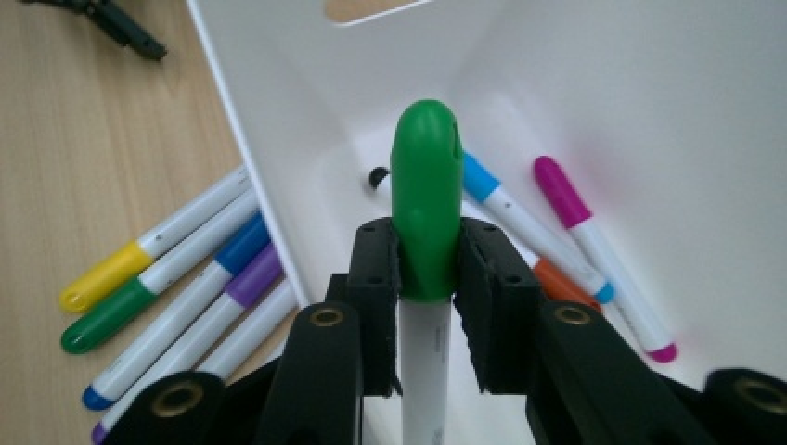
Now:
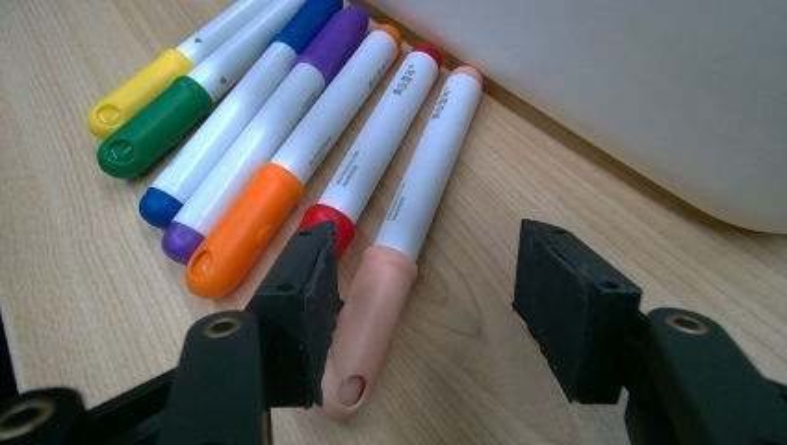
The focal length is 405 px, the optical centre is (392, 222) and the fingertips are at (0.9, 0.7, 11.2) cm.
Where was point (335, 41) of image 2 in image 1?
[260, 277]
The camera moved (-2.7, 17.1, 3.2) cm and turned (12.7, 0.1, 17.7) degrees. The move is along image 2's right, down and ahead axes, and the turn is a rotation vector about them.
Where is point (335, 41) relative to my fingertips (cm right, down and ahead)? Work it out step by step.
Same point in image 1: (260, 277)
Lens distortion: small
Without the rotation = (260, 277) rotated by (-12.7, -0.1, -17.7) degrees = (289, 413)
Disparity in y = 413 − 41 = 372 px
Pixels from centre = 413 − 222 = 191 px
Depth = (focal length × move down − pixels from centre × move ahead) / disparity = (405 × 17.1 − 191 × 3.2) / 372 = (6925.5 − 611.2) / 372 = 6314.3 / 372 = 17.0 cm
Right of the camera = (x − centre x) × depth / focal length = (335 − 392) × 17.0 / 405 = -2.4 cm
Down from the camera = (y − centre y) × depth / focal length = (41 − 222) × 17.0 / 405 = -7.6 cm
From the fingertips = (right, down, depth) − fingertips = (-2.4, -7.6, 17.0) − (0.9, 0.7, 11.2) = (-3.3, -8.3, 5.8) cm
Between the fingers? no
